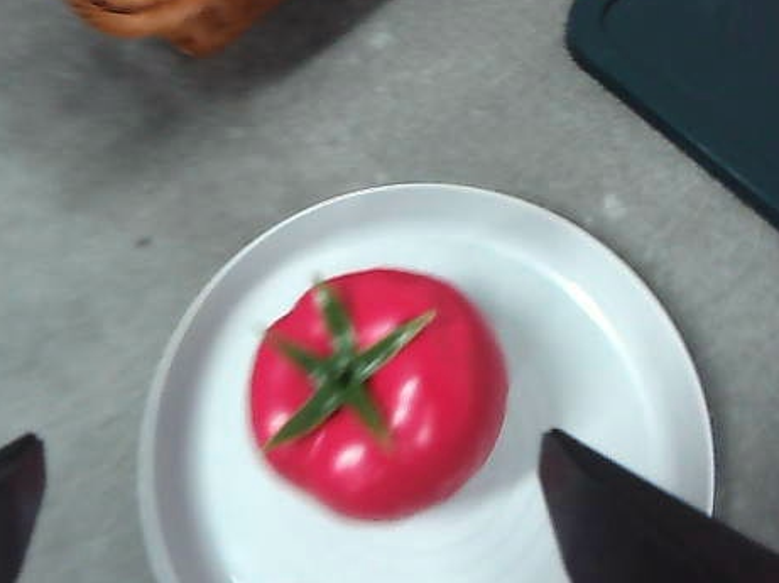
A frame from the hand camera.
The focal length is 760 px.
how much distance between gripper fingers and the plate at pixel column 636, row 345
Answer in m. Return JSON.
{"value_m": 0.176}

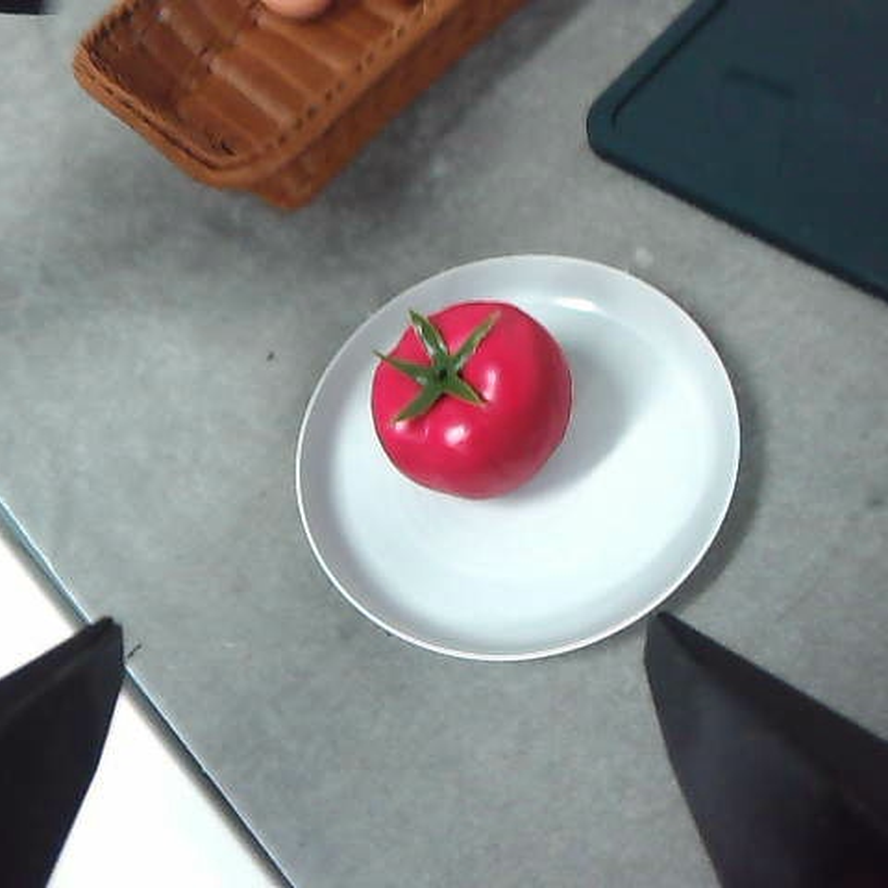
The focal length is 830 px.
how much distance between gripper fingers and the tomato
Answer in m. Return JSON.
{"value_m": 0.193}

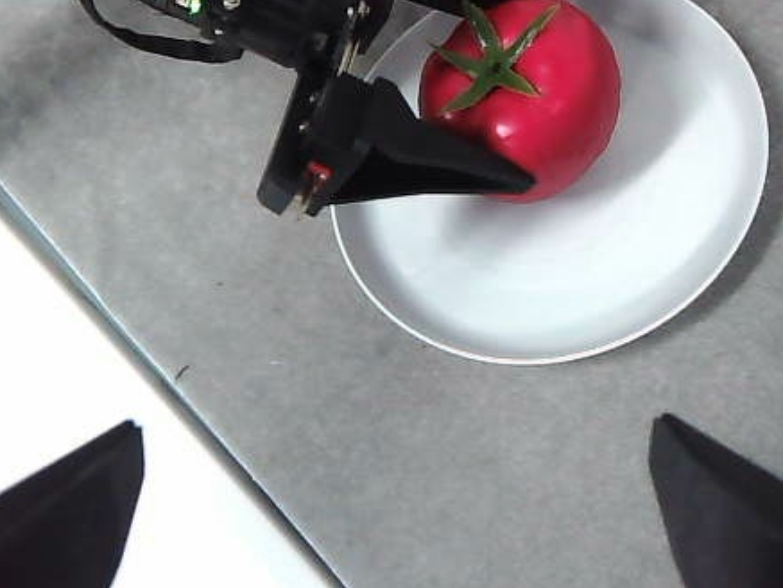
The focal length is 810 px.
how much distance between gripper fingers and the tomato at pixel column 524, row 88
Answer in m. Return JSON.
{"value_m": 0.199}

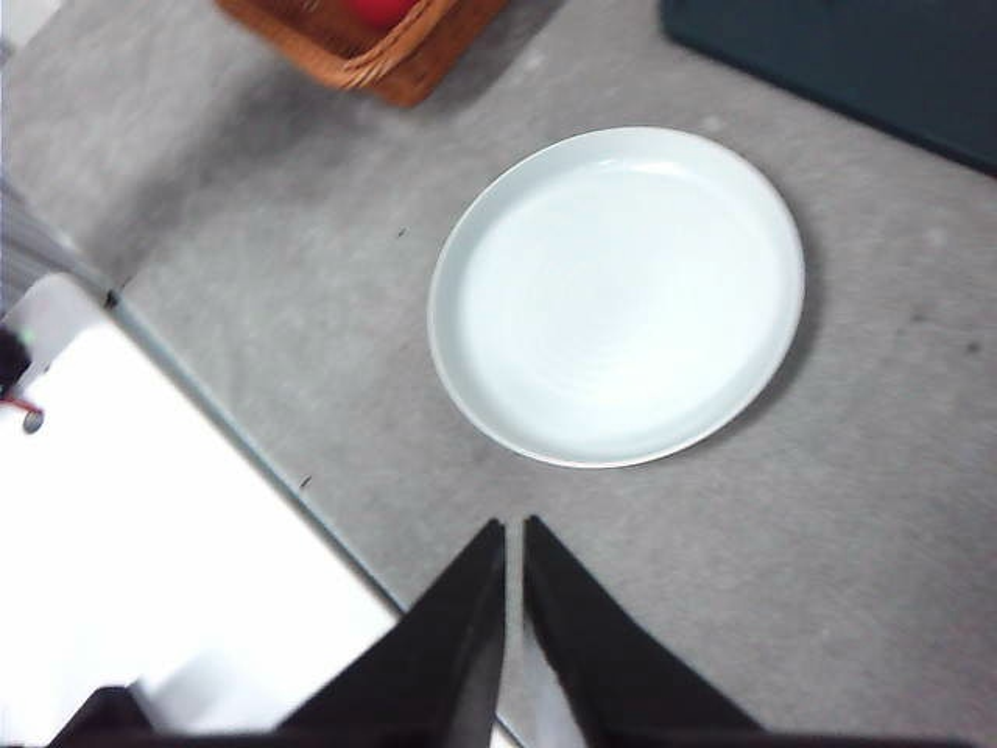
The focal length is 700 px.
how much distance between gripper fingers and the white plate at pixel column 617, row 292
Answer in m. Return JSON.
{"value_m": 0.253}

